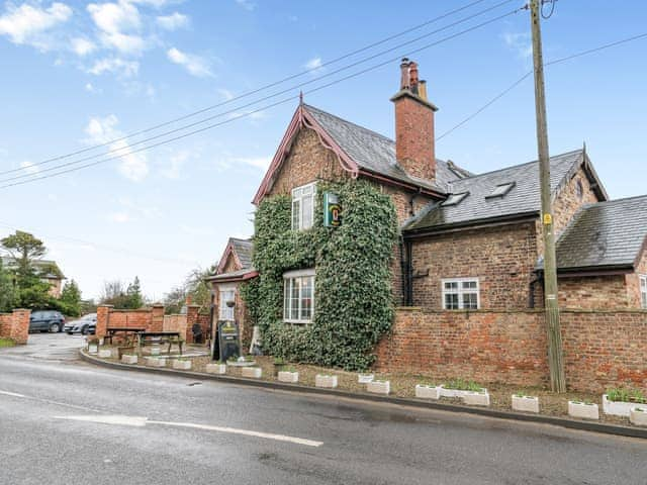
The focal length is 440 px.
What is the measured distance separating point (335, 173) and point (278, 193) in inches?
127

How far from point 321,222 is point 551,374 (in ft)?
26.9

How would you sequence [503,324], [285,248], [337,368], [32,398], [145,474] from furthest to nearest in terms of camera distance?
[285,248] → [337,368] → [503,324] → [32,398] → [145,474]

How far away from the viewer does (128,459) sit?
538 cm

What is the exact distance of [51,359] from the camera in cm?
1709

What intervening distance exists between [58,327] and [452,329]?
36.8 m

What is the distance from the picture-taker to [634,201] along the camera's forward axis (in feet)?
45.8

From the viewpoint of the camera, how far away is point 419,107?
1758cm

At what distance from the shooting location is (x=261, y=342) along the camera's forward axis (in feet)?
55.9

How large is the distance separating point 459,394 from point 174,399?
5900mm

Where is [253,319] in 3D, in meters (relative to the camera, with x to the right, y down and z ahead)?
(-2.92, 3.21, 18.28)

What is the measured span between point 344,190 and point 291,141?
155 inches

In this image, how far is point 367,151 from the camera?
16562 millimetres

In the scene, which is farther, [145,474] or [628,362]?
[628,362]

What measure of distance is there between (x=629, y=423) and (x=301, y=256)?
10436mm

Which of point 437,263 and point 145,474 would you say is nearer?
point 145,474

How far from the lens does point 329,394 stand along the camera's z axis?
10266 millimetres

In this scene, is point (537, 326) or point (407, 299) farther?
point (407, 299)

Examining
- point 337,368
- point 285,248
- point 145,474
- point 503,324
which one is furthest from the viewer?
point 285,248

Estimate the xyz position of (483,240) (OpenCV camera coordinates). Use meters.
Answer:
(4.95, -0.05, 13.60)

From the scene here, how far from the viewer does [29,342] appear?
26.5m

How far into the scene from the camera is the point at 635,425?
7027 mm

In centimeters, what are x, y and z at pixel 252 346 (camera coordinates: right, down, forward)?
(-281, 409, 1736)
